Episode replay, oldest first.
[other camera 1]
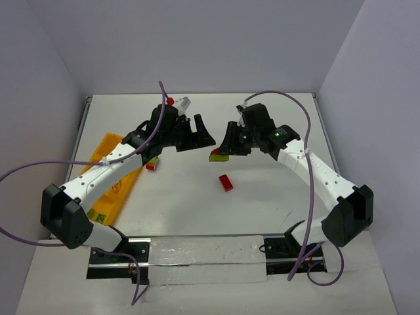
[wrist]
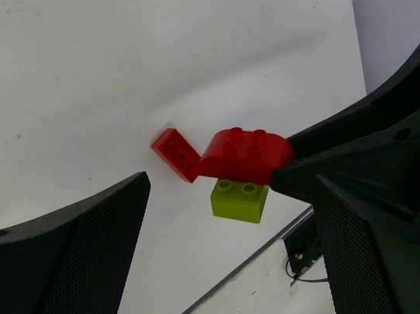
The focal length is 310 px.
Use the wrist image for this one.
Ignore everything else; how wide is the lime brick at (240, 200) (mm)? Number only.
24
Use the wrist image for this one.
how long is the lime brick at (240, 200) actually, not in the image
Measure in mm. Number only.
34
